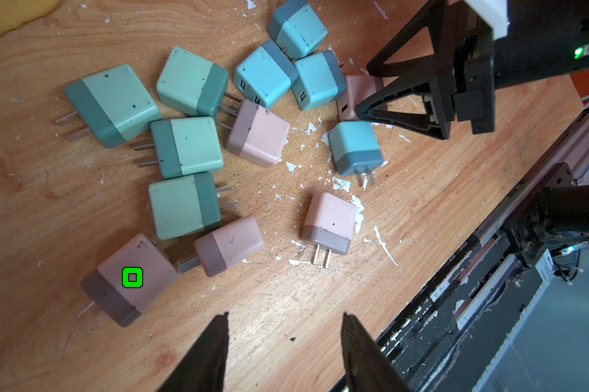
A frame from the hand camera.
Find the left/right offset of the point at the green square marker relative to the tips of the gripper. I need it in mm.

Laterally, the point at the green square marker lies away from the gripper tips by 99 millimetres left.

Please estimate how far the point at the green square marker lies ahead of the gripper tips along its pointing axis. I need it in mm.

The approach-axis offset between the TCP and the point at the green square marker is 50 millimetres.

